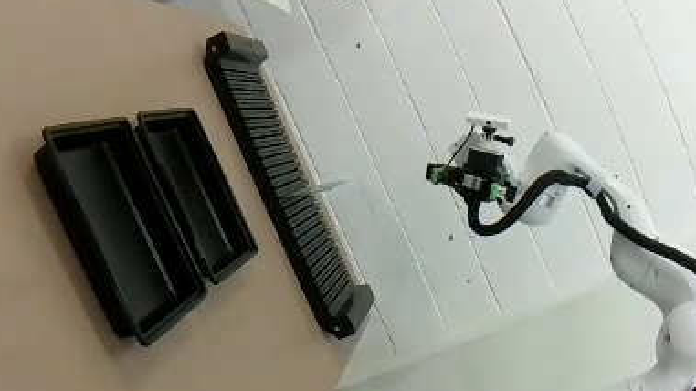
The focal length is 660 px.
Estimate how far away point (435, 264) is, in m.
2.137
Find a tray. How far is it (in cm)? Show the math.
Position in the image: (121, 227)
Endpoints: (75, 125), (167, 328)
Span in the image = sqrt((167 - 75)**2 + (328 - 125)**2) = 223 px
Actual span ~ 18.8 cm
Distance = focal length * actual span / span in the image = 660 * 18.8 / 223 = 55.6 cm
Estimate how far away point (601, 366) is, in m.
2.003
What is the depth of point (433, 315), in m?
2.168
